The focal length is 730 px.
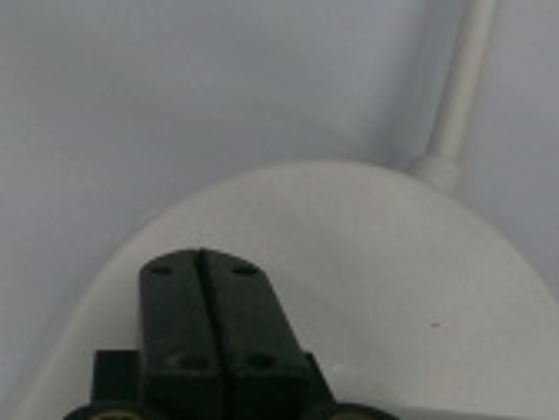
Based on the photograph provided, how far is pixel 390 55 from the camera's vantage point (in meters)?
0.173

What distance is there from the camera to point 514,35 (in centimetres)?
18.7

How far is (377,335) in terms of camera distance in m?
0.132

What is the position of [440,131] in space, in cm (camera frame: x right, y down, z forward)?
(3.2, -1.6, 16.3)

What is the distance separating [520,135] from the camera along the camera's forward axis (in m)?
0.183

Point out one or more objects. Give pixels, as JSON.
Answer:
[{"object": "thin white cord", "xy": [480, 15]}]

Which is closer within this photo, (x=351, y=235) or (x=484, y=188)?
(x=351, y=235)

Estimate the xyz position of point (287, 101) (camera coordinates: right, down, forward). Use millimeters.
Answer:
(1, -23, 160)

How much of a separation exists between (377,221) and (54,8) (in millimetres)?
76

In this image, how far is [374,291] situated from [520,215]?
0.060 m

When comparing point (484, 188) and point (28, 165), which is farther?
point (484, 188)

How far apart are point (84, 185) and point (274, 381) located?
0.077 metres

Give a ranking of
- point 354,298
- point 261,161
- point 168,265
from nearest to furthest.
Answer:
point 168,265 → point 354,298 → point 261,161

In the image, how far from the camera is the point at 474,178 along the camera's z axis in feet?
0.576

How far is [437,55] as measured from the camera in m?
0.178

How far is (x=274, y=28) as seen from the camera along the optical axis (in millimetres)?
162

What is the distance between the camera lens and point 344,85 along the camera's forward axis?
6.56 inches

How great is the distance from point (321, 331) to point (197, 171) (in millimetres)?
43
